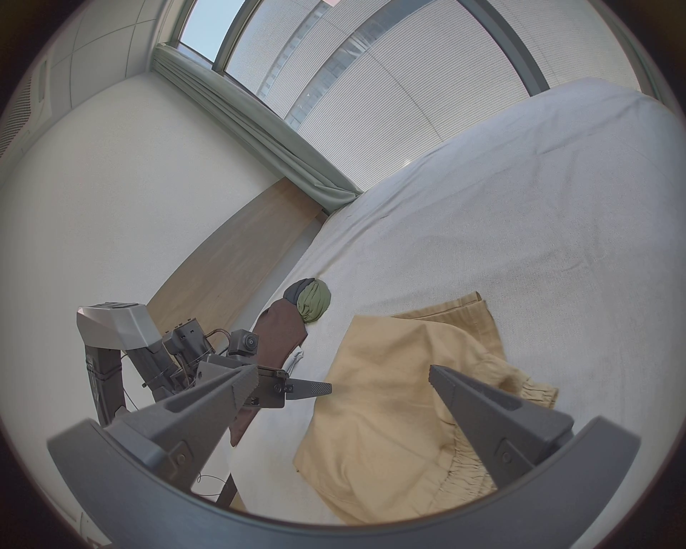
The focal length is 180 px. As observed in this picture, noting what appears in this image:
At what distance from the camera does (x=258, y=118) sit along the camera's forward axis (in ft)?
3.061

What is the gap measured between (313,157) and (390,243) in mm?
984

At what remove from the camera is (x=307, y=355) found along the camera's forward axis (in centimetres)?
38.9

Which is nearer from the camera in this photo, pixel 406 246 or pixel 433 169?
pixel 406 246

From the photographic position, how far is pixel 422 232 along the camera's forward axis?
1.231ft

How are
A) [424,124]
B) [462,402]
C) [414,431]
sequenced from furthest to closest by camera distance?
1. [424,124]
2. [414,431]
3. [462,402]

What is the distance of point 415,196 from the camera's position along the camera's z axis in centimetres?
52.8

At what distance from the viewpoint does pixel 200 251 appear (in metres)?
0.820

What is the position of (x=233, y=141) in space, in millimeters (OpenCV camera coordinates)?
(-821, -1020, 1096)

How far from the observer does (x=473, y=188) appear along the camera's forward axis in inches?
13.27

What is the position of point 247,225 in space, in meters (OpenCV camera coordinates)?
(-0.560, -0.298, 1.015)

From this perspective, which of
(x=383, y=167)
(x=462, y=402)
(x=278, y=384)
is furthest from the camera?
(x=383, y=167)

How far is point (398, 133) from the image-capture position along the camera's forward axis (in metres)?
0.919

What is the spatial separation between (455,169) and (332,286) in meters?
0.512

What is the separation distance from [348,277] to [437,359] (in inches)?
13.50

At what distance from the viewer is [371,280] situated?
403 millimetres

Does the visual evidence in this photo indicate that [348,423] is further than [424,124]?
No

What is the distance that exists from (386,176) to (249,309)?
3.840 ft

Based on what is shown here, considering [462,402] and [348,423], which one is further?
[348,423]

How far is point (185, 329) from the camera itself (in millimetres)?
200

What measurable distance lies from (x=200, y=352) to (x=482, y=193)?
55.8 centimetres

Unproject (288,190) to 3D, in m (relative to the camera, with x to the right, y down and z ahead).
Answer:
(-0.387, -0.612, 1.243)

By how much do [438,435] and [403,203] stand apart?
586 mm
